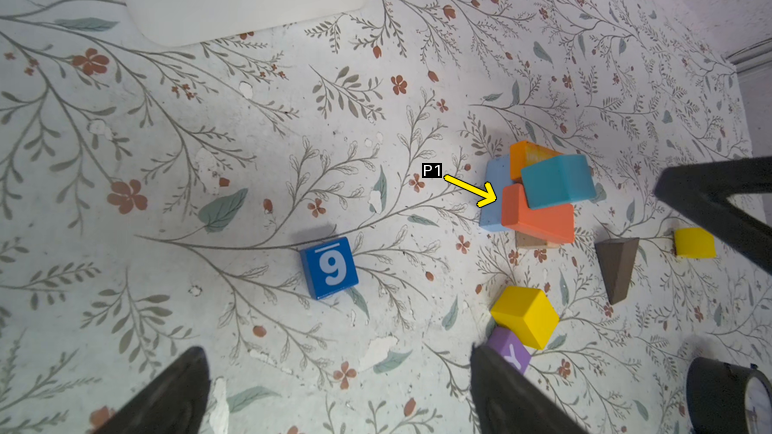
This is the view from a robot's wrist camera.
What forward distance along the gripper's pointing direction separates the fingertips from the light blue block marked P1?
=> Roughly 16.0 centimeters.
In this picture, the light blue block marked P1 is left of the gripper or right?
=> Right, as far as I can tell.
